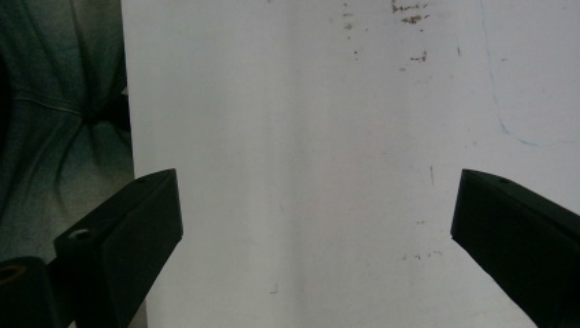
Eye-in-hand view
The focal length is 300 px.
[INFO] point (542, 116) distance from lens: 9.7 in.
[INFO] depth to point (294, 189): 9.4 in.
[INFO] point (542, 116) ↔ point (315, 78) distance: 7.6 in.
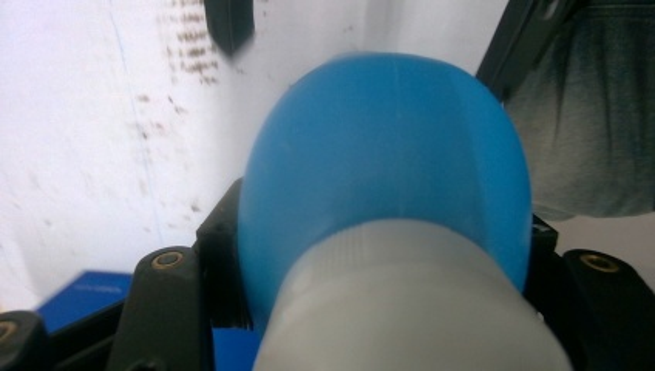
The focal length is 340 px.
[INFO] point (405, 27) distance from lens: 9.5 in.
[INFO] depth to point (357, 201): 3.1 in.
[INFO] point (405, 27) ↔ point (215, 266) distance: 8.7 in.
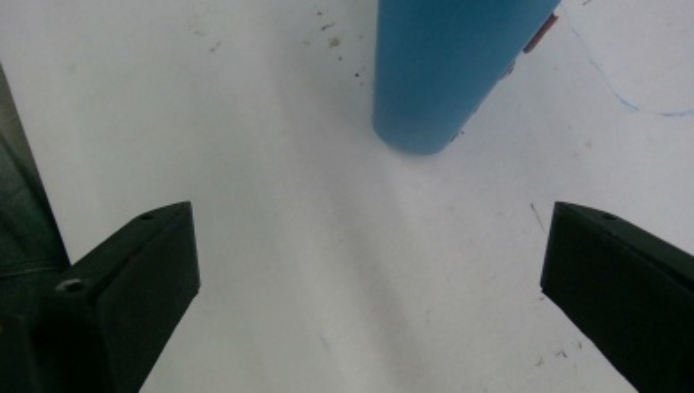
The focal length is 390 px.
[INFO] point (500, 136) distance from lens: 8.0 in.
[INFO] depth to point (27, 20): 8.9 in.
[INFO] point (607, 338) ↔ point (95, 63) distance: 10.5 in.
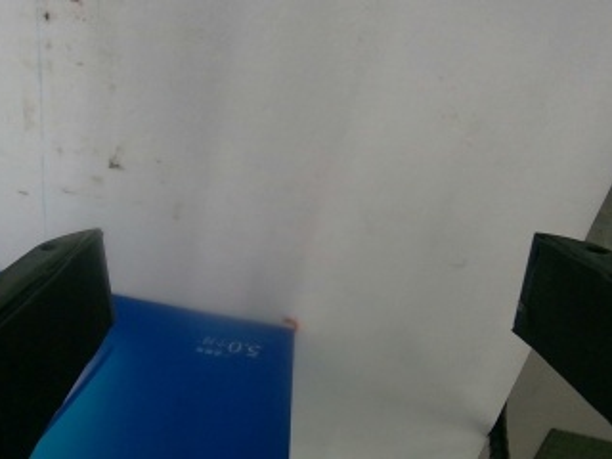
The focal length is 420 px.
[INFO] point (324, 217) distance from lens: 9.0 in.
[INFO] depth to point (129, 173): 8.5 in.
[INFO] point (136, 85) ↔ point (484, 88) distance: 6.7 in.
